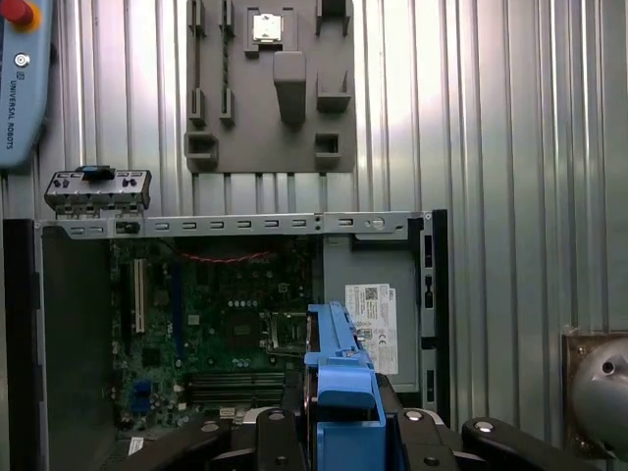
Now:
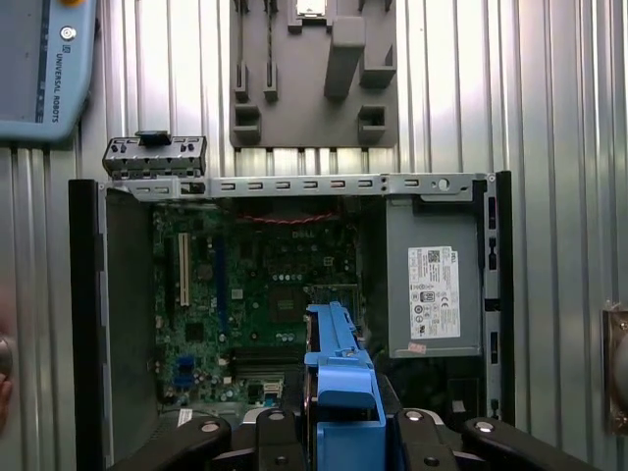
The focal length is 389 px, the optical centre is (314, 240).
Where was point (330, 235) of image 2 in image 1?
[284, 262]
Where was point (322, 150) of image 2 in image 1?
[279, 175]
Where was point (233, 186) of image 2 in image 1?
[167, 226]
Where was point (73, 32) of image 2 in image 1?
[27, 59]
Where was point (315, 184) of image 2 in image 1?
[249, 224]
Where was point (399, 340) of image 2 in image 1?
hidden
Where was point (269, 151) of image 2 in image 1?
[227, 176]
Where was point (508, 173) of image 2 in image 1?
[444, 210]
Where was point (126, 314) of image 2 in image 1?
[71, 347]
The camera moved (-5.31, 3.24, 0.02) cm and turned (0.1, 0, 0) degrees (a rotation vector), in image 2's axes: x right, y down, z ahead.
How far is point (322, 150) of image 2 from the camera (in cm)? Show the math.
Same point in image 1: (279, 175)
Lens distortion: small
With the camera's turn undone = (279, 175) rotated by (-0.1, 0, 0) degrees = (279, 176)
Disparity in x = 279 − 322 = -43 px
Pixels from centre = 279 − 314 = -35 px
Depth = (focal length × move right − pixels from centre × move ahead) / disparity = (389 × (-5.31) − (-35) × 0.02) / (-43) = (-2065.59 − (-0.7)) / (-43) = -2064.89 / (-43) = 48.0 cm
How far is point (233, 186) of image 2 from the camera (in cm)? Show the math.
Same point in image 1: (167, 226)
Lens distortion: small
With the camera's turn undone = (167, 226) rotated by (-0.1, 0, 0) degrees = (167, 227)
Disparity in x = 167 − 233 = -66 px
Pixels from centre = 167 − 314 = -147 px
Depth = (focal length × move right − pixels from centre × move ahead) / disparity = (389 × (-5.31) − (-147) × 0.02) / (-66) = (-2065.59 − (-2.94)) / (-66) = -2062.65 / (-66) = 31.3 cm
